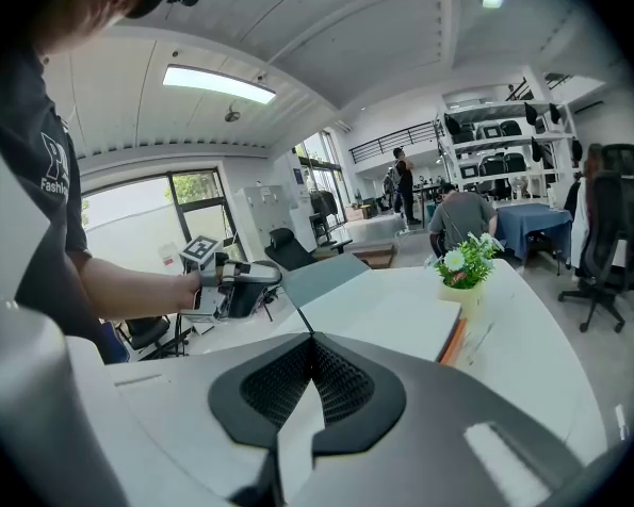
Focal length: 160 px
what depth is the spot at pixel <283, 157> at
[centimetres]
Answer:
approximately 383.5 centimetres
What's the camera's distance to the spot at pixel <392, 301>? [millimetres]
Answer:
approximately 299 millimetres
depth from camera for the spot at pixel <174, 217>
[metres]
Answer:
approximately 2.121 metres
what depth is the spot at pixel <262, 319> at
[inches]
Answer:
approximately 75.9 inches
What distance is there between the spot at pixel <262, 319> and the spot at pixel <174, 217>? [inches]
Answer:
approximately 87.2 inches
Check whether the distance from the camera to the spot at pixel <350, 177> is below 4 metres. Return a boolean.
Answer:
false
